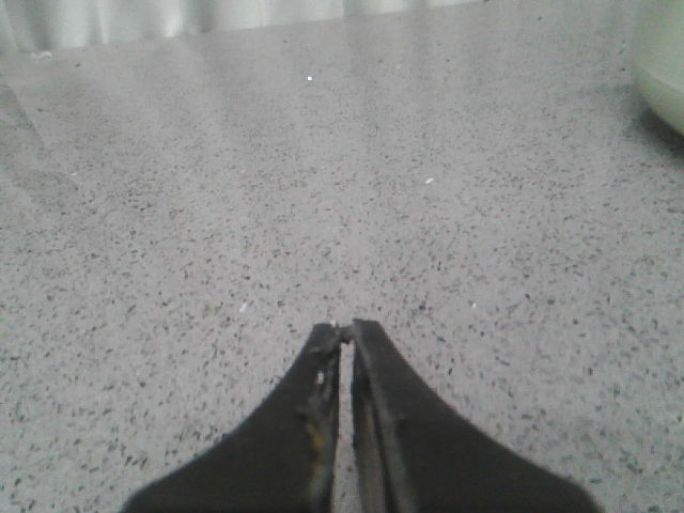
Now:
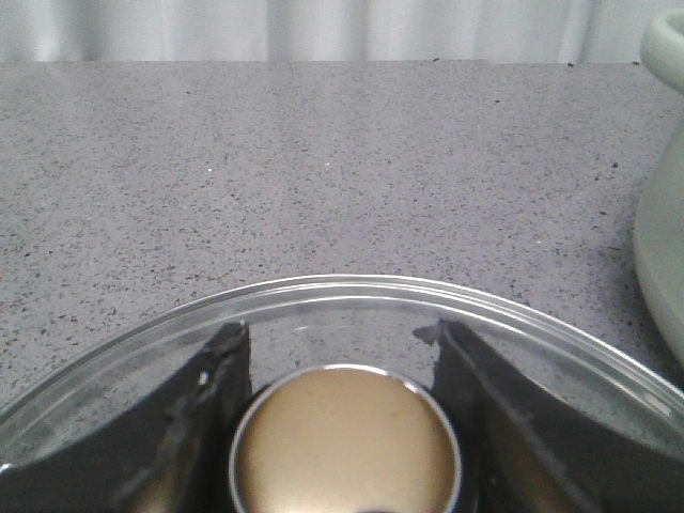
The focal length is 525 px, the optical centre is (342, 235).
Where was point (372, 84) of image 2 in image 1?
[432, 21]
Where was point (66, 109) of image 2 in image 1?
[196, 58]
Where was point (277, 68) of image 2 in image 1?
[352, 20]
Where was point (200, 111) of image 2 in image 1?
[295, 49]
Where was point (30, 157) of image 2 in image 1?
[179, 83]
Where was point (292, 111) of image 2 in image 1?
[367, 42]
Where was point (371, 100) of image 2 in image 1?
[431, 29]
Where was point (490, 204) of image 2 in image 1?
[529, 74]
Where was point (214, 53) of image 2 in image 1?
[301, 15]
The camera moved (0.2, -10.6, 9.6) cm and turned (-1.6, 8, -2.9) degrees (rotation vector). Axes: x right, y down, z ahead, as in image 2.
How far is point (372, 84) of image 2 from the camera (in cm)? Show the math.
Match in image 1: (432, 21)
Lens distortion: small
With the camera's turn undone = (432, 21) rotated by (1.6, -8, 2.9) degrees = (369, 10)
Shift in y = 10 − 84 = -74 px
Pixels from centre = 10 − 235 = -225 px
Depth = (focal length × move down − pixels from centre × move ahead) / shift = (525 × (-10.6) − (-225) × 9.6) / (-74) = (-5565 − (-2160)) / (-74) = -3405 / (-74) = 46.0 cm
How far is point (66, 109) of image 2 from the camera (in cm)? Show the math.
Match in image 1: (196, 58)
Lens distortion: small
With the camera's turn undone = (196, 58) rotated by (1.6, -8, 2.9) degrees = (122, 23)
Shift in y = 23 − 109 = -86 px
Pixels from centre = 23 − 235 = -212 px
Depth = (focal length × move down − pixels from centre × move ahead) / shift = (525 × (-10.6) − (-212) × 9.6) / (-86) = (-5565 − (-2035.2)) / (-86) = -3529.8 / (-86) = 41.0 cm
